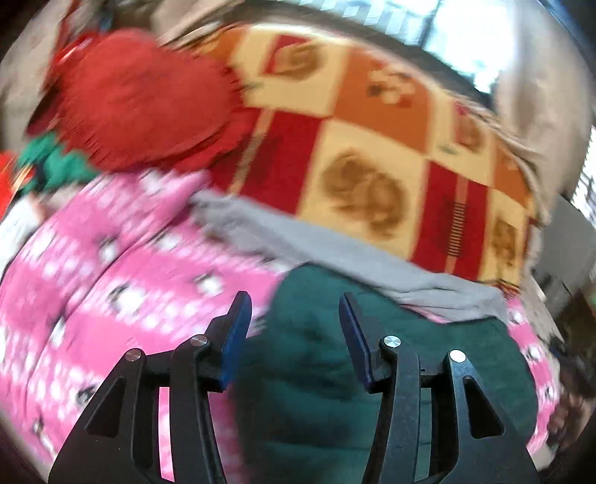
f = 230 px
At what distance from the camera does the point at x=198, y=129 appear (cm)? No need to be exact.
39 cm
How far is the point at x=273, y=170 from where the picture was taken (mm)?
452 mm
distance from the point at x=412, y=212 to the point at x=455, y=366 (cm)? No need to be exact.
49 cm
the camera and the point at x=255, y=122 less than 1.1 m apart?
yes
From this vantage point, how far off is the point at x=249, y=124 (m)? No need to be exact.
0.47 m
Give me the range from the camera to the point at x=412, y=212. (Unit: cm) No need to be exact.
48 cm
